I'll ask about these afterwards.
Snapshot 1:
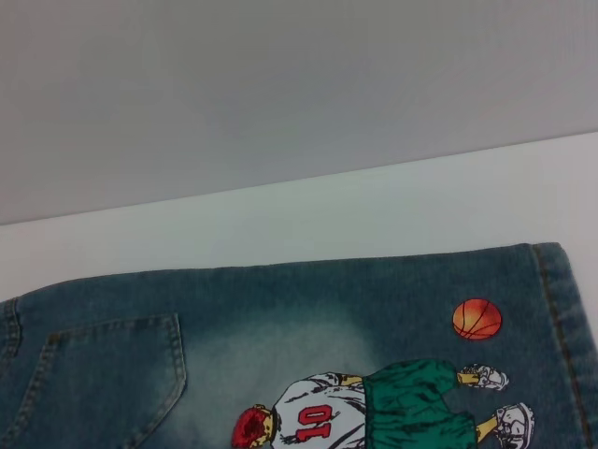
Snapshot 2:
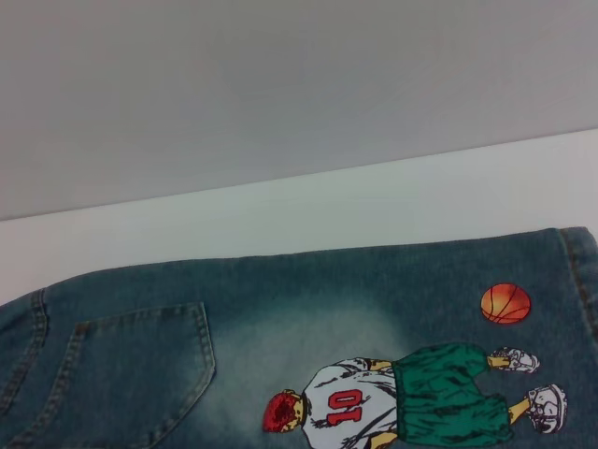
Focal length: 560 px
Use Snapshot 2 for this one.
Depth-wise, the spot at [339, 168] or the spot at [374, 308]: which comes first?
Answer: the spot at [374, 308]
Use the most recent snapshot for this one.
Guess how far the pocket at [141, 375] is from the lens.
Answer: 15 inches
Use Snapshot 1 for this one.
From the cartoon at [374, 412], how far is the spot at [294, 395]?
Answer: 2 inches
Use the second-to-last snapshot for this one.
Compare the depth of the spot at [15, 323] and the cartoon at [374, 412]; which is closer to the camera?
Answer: the cartoon at [374, 412]
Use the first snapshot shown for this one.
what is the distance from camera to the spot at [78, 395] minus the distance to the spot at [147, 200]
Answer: -7 inches
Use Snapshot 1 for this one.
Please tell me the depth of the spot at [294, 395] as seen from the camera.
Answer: 13 inches
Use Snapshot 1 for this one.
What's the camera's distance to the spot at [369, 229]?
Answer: 16 inches
